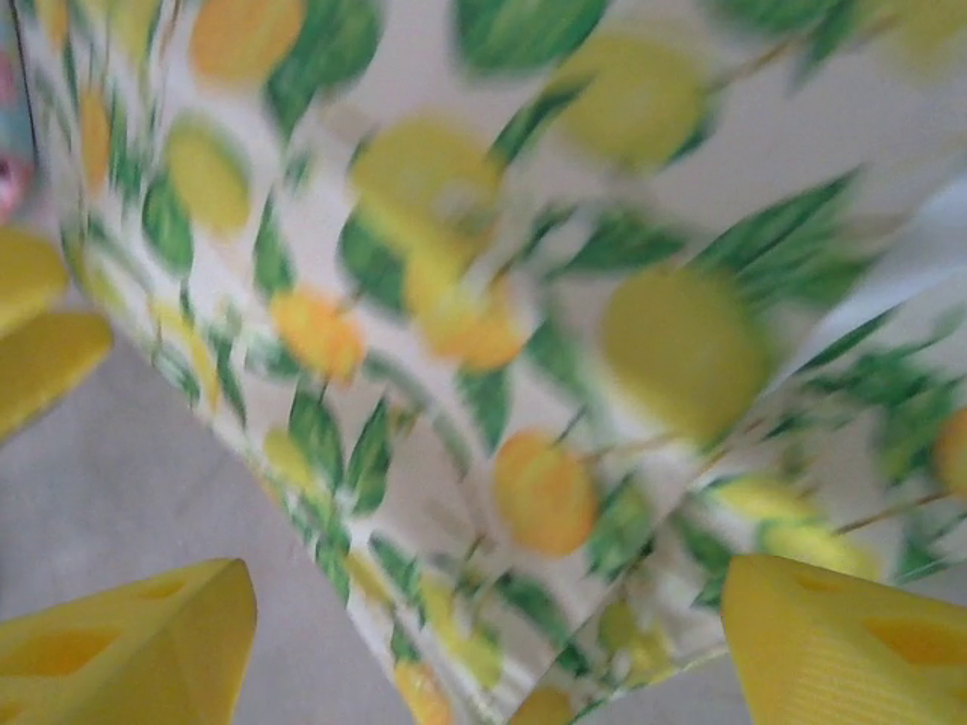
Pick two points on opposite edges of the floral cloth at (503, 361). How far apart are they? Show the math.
Actual span ~ 18.3 cm
Endpoints: (153, 361), (943, 361)
Span in pixels = 943 - 153 = 790 px
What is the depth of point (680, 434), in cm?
8.1
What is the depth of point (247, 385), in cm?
14.5
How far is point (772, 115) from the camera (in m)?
0.07
